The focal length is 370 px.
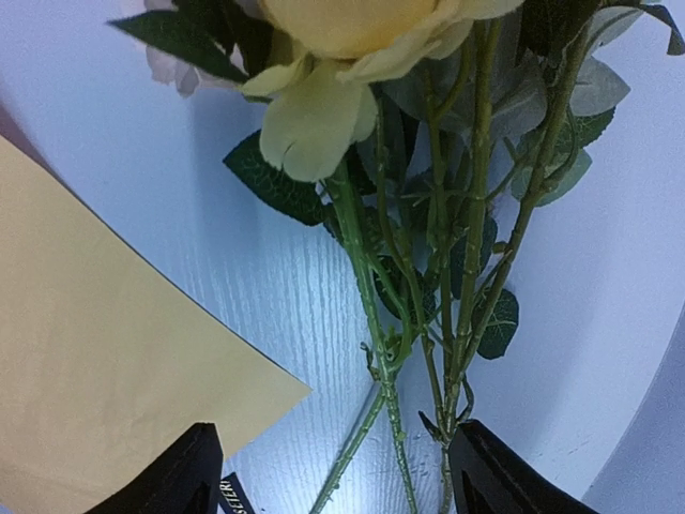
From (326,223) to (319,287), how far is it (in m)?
0.03

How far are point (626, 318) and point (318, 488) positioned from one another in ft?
0.71

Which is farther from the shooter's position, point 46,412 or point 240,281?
point 46,412

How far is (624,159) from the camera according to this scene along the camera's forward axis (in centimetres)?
13.1

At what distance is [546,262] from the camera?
0.15 metres

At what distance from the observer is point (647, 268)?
0.497 feet

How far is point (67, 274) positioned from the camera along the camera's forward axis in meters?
0.15

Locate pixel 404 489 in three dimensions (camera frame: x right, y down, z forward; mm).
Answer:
(47, 156, 212)

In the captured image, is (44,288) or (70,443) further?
(70,443)

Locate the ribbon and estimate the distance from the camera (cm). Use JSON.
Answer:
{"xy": [230, 496], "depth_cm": 21.7}

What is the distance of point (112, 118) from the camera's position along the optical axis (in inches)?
5.01

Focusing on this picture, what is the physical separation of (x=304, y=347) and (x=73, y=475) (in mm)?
266

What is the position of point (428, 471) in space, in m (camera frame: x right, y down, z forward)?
(0.060, 0.137, 0.204)

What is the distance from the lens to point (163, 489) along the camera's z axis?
0.06 meters

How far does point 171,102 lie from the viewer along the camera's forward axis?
0.414ft

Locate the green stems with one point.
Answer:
[471, 269]

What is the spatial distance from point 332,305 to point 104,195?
11.3cm

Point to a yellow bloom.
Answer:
(353,32)

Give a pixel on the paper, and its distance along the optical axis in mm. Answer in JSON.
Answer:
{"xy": [97, 354], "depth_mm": 171}

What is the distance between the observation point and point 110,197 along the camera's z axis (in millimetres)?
140

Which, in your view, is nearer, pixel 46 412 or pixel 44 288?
pixel 44 288
